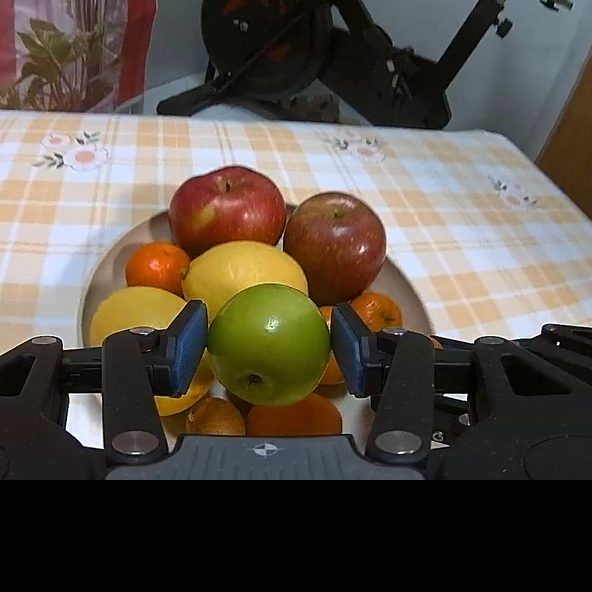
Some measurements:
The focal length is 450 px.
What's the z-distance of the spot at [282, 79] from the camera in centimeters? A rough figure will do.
132

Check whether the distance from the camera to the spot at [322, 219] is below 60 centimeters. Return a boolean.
True

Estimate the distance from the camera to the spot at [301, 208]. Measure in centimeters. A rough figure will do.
26

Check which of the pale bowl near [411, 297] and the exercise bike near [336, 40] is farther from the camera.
exercise bike

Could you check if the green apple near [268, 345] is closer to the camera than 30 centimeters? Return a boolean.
True

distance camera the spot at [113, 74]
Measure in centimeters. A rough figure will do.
85

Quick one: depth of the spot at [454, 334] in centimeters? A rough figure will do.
29

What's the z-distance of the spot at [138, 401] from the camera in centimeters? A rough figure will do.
7

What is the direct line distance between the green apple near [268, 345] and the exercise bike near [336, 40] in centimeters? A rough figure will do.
121

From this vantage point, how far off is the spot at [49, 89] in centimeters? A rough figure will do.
70

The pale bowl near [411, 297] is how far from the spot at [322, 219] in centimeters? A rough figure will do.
8

